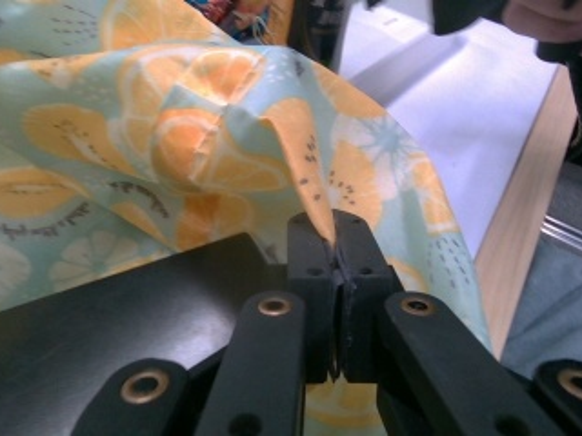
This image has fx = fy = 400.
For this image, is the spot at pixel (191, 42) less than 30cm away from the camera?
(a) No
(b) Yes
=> (b) Yes
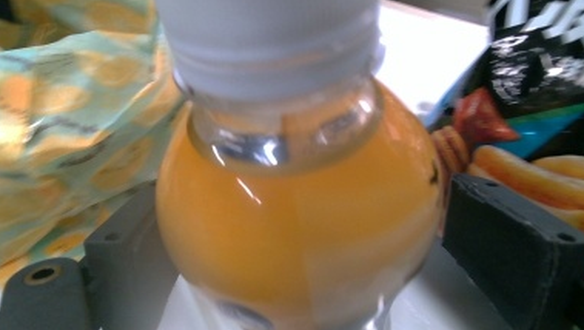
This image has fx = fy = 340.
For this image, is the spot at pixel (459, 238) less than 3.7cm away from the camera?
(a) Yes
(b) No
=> (b) No
